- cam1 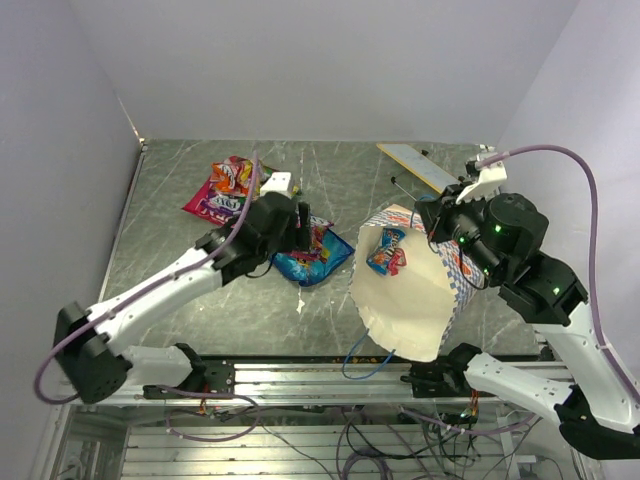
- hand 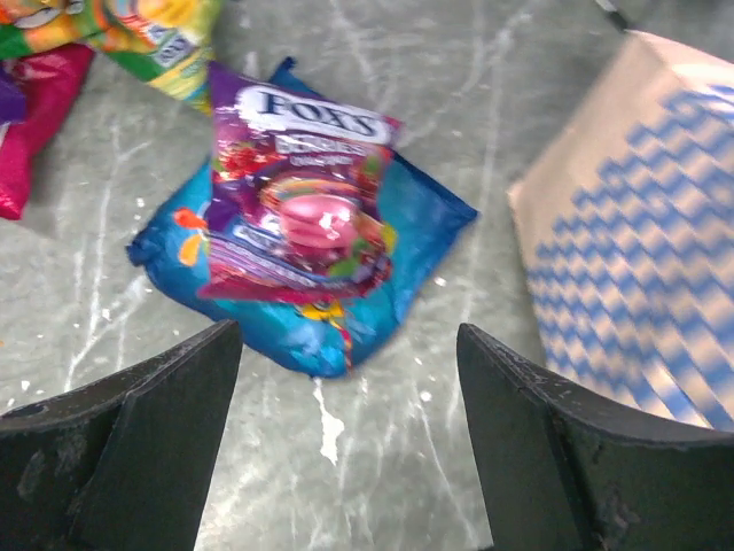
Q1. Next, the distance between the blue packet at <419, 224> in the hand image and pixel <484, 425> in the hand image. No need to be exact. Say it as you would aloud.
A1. Two hundred fifty-one millimetres

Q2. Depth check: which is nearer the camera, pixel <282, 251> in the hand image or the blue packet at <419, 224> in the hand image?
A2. Pixel <282, 251> in the hand image

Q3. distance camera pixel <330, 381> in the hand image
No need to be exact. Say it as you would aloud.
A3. Three hundred forty-six millimetres

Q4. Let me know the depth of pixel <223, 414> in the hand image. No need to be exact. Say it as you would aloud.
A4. One hundred thirty-four millimetres

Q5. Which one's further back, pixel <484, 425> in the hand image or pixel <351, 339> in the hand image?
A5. Pixel <351, 339> in the hand image

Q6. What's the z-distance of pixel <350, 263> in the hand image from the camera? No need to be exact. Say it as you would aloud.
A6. Two hundred seventy millimetres

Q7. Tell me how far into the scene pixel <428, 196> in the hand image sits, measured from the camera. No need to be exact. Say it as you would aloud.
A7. Three hundred fifty-two millimetres

